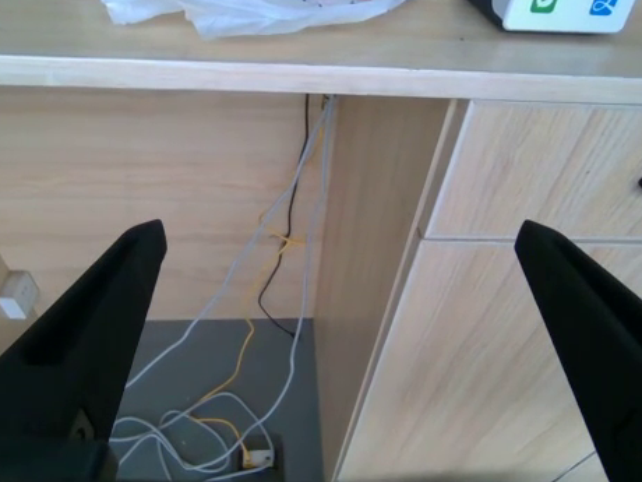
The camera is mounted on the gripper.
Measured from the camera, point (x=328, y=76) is 27 centimeters away.
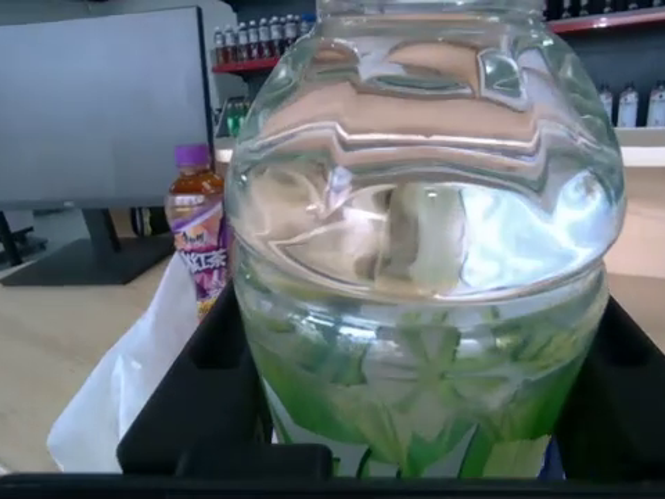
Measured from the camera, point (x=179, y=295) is 47 centimeters away.
